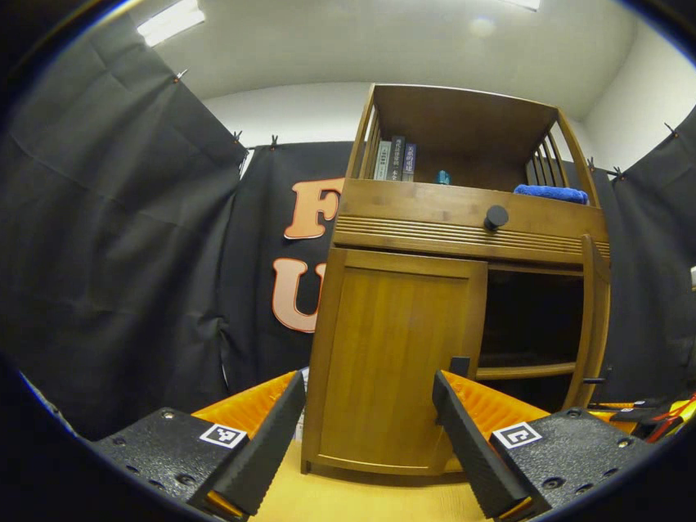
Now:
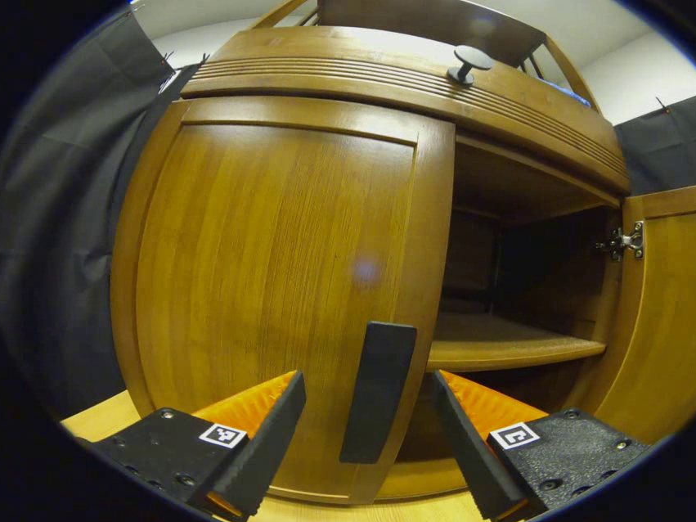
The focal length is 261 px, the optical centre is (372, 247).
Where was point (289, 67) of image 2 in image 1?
[395, 229]
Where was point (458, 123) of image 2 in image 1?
[490, 260]
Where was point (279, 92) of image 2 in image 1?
[394, 250]
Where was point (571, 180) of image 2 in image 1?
[559, 274]
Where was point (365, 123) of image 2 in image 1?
[440, 269]
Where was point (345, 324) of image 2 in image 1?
[437, 363]
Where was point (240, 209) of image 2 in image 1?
[387, 314]
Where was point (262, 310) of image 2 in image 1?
[399, 359]
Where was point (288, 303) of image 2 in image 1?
[412, 355]
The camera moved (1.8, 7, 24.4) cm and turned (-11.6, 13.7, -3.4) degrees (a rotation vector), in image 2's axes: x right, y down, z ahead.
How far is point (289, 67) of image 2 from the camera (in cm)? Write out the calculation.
Same point in image 1: (395, 229)
Lens distortion: too large to triangulate
Depth by eye ~ 18.5 cm
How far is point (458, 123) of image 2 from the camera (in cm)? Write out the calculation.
Same point in image 1: (490, 260)
Lens distortion: too large to triangulate
Depth by eye ~ 20.2 cm
